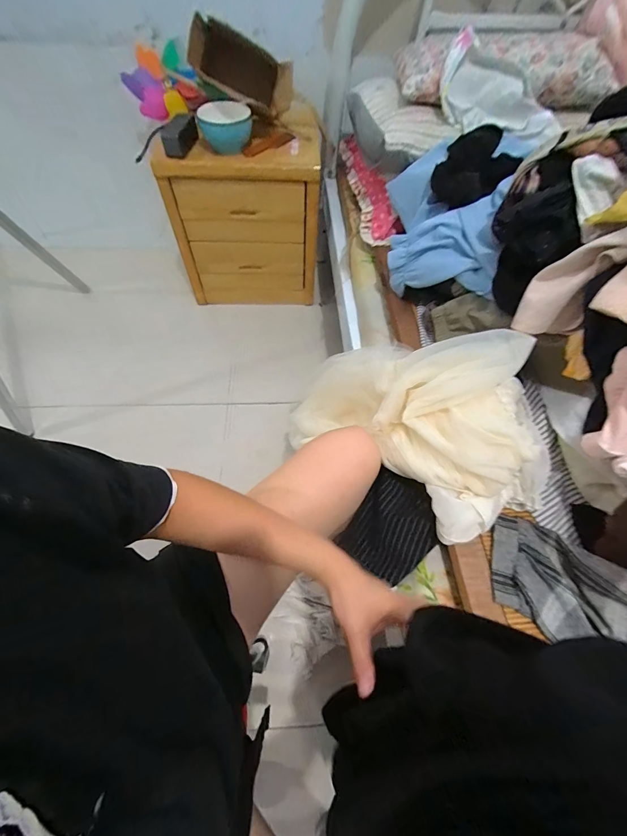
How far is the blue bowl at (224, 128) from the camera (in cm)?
80.7
